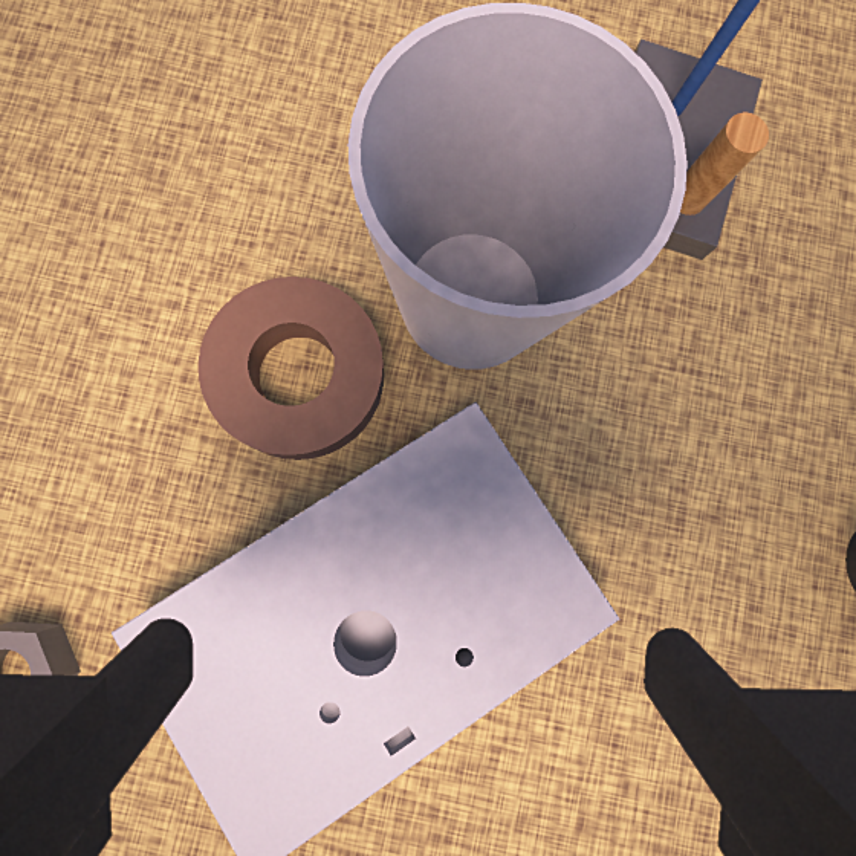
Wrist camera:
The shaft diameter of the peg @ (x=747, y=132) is 0.6 in.
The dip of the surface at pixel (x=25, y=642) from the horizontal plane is 0 degrees.
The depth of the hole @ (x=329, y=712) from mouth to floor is 0.2 in.
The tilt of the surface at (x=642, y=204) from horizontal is 83 degrees.
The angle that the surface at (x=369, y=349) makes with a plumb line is 90 degrees.
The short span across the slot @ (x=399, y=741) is 0.2 in.
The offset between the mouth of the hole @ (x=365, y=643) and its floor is 0.9 in.
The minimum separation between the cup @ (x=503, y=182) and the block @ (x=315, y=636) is 0.6 in.
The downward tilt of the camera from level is 81 degrees.
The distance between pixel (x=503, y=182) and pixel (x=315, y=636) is 6.8 in.
